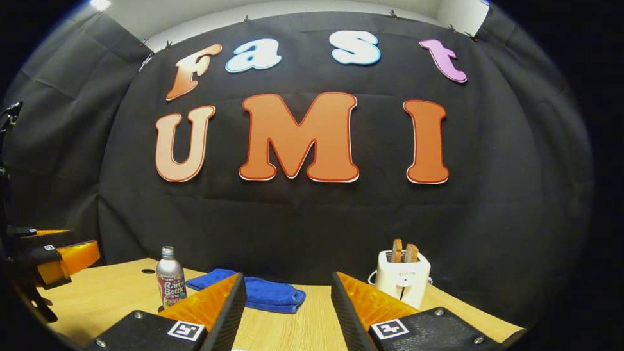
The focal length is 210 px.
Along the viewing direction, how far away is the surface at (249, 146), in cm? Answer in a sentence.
Its depth is about 60.0 cm.
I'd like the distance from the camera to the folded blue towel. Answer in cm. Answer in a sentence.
It's 45.4 cm away.
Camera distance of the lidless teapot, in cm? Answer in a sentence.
I can't spot any lidless teapot.
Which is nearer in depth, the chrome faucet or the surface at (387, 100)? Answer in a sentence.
I don't see any chrome faucet in this image.
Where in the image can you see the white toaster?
(401, 276)
